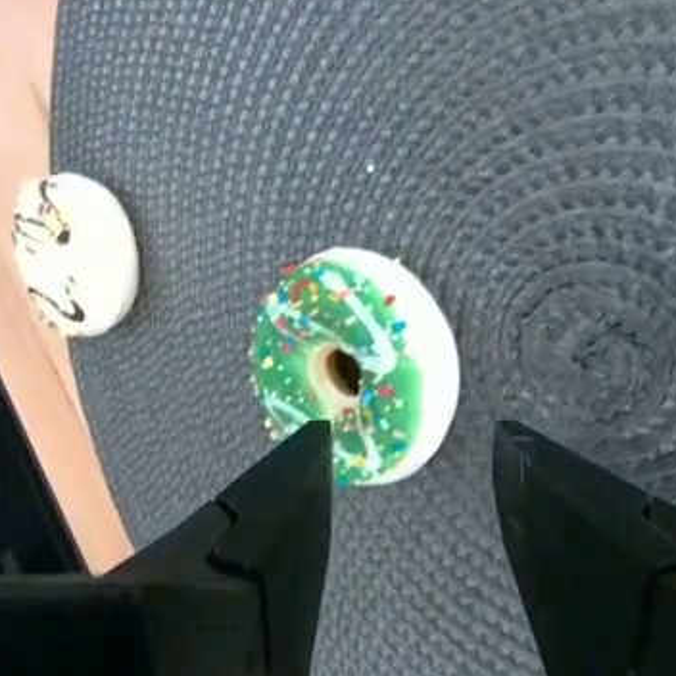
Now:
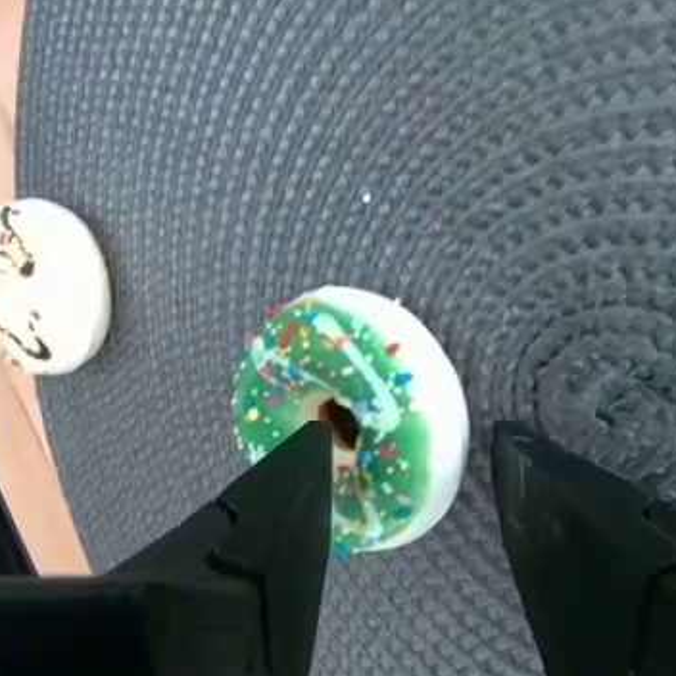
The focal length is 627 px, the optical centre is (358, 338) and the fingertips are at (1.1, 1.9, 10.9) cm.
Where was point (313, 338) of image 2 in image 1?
[321, 293]
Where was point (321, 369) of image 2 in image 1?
[327, 320]
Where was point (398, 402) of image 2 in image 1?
[394, 347]
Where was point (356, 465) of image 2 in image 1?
[358, 406]
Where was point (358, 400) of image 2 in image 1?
[359, 346]
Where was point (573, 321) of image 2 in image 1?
[551, 276]
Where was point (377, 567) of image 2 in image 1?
[379, 504]
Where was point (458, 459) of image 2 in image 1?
[448, 400]
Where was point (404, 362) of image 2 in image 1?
[399, 311]
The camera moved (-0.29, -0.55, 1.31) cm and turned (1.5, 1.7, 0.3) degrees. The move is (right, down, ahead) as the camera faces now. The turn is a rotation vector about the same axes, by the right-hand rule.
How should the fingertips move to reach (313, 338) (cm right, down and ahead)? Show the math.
Match in image 1: (321, 293)
Lens distortion: small
Corrected for the turn = (321, 293) rotated by (-1.5, -1.7, -0.3) degrees = (302, 310)
Shift in y = 310 - 338 = -28 px
Pixels from centre = 310 - 338 = -28 px
Depth = (focal length · move down - pixels from centre · move ahead) / shift = (627 · (-0.55) - (-28) · 1.31) / (-28) = (-344.85 - (-36.68)) / (-28) = -308.17 / (-28) = 11.0 cm
Right of the camera = (x - centre x) · depth / focal length = (313 - 358) · 11.0 / 627 = -0.8 cm
Down from the camera = (y - centre y) · depth / focal length = (338 - 338) · 11.0 / 627 = 0.0 cm
Offset = (right, down, depth) - fingertips = (-0.8, 0.0, 11.0) - (1.1, 1.9, 10.9) = (-1.9, -1.9, 0.1) cm
Is that point where the fingertips would close? maybe
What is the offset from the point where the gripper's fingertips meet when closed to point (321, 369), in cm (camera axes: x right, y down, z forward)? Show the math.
Match in image 1: (327, 320)
Lens distortion: small
Corrected for the turn = (327, 320) rotated by (-1.5, -1.7, -0.3) degrees = (308, 337)
Shift in y = 337 - 369 = -32 px
Pixels from centre = 337 - 338 = -1 px
Depth = (focal length · move down - pixels from centre · move ahead) / shift = (627 · (-0.55) - (-1) · 1.31) / (-32) = (-344.85 - (-1.31)) / (-32) = -343.54 / (-32) = 10.7 cm
Right of the camera = (x - centre x) · depth / focal length = (321 - 358) · 10.7 / 627 = -0.6 cm
Down from the camera = (y - centre y) · depth / focal length = (369 - 338) · 10.7 / 627 = 0.5 cm
Offset = (right, down, depth) - fingertips = (-0.6, 0.5, 10.7) - (1.1, 1.9, 10.9) = (-1.7, -1.4, -0.2) cm
Is that point where the fingertips would close? maybe
